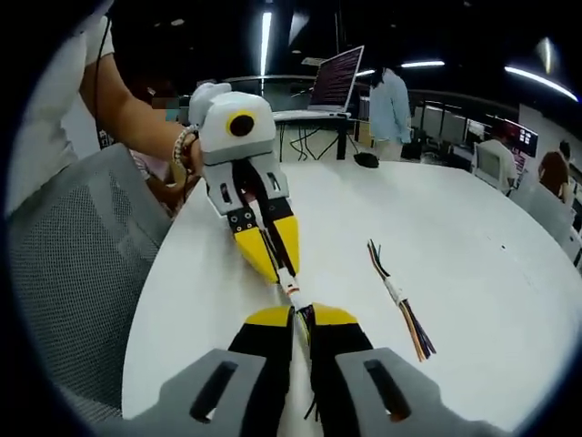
<question>How far would I have to move to get from pixel column 366, row 251 to pixel column 164, row 309 in a straight line (m)?</question>
<answer>0.245 metres</answer>
<question>camera to pixel column 335, row 299 distance pls
In m, please.</question>
<answer>0.172 metres</answer>
<question>In terms of depth, which comes first from the camera: pixel column 164, row 309 or pixel column 366, row 251?</question>
<answer>pixel column 164, row 309</answer>
<question>Guess how far pixel column 262, row 84 is from the lens. In m, please.</question>
<answer>4.703 metres</answer>
<question>If I'm looking through this camera, how far away is pixel column 221, row 292 (m)?</question>
<answer>0.176 metres</answer>
<question>Could you estimate how far pixel column 329, row 122 is from the camera (m)?</question>
<answer>0.507 metres</answer>
<question>Say how far pixel column 335, row 299 is from pixel column 262, row 84. In m, please.</question>
<answer>6.308 metres</answer>
